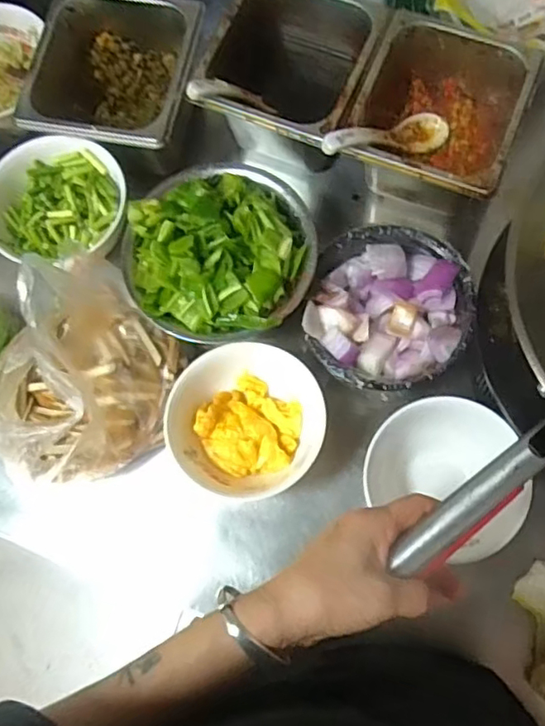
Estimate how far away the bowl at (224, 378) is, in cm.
58.7
